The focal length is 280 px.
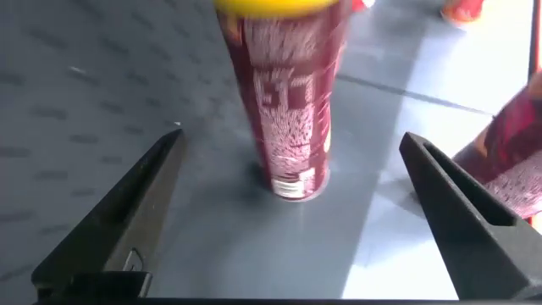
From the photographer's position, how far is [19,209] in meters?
0.143

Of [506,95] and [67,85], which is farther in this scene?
[506,95]

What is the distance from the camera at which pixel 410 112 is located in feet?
1.065

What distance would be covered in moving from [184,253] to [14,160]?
0.160 m

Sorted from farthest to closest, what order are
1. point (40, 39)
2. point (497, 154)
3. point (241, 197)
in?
1. point (241, 197)
2. point (497, 154)
3. point (40, 39)

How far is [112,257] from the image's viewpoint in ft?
0.226

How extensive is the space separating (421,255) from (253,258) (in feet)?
0.481

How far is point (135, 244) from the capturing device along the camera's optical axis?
8.0cm

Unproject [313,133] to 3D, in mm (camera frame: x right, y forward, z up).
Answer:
(28, 179, 15)

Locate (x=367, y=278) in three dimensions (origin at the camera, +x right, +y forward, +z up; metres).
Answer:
(0.082, 0.236, -0.103)

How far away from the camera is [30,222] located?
150 millimetres

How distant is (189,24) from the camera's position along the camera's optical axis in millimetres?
210

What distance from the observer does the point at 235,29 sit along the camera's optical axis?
0.121m

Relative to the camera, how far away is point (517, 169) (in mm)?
165

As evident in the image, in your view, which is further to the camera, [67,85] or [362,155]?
[362,155]

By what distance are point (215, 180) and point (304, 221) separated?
10.2 centimetres

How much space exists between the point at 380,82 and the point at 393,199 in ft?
0.530

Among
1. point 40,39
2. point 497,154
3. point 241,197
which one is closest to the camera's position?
point 40,39

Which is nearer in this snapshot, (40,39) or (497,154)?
(40,39)

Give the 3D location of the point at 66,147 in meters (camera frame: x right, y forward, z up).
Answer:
(-0.114, 0.155, 0.005)

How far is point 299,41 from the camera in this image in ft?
0.405

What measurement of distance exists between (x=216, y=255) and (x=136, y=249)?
0.188 meters

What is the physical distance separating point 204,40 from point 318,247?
0.672ft
